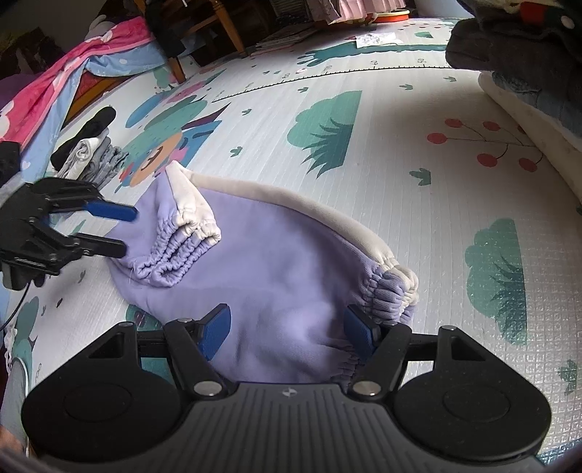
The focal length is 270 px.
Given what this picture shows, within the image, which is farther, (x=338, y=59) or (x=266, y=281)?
(x=338, y=59)

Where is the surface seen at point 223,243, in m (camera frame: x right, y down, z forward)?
(-0.051, -0.001, 0.213)

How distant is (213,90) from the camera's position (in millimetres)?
671

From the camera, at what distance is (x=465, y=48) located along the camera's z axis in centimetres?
18.7

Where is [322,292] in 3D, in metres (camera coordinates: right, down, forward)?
(0.020, 0.027, 0.153)

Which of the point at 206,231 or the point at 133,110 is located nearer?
the point at 206,231

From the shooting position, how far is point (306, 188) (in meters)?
0.267

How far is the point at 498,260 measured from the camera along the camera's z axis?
154 millimetres

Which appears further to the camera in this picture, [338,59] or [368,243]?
[338,59]

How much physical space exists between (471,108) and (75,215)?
0.850 metres

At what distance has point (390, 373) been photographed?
0.062m

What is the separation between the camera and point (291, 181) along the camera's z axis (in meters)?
0.283

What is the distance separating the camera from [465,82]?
0.303m

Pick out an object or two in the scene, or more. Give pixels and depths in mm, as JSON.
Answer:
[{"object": "ruched cuff", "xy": [181, 236], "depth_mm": 209}, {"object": "pale printed foam play mat", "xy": [400, 153], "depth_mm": 252}]

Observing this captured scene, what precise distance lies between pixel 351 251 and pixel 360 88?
35.3 centimetres

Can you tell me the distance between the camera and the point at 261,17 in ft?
3.132

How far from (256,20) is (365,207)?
1315 mm

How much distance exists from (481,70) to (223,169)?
1.147 feet
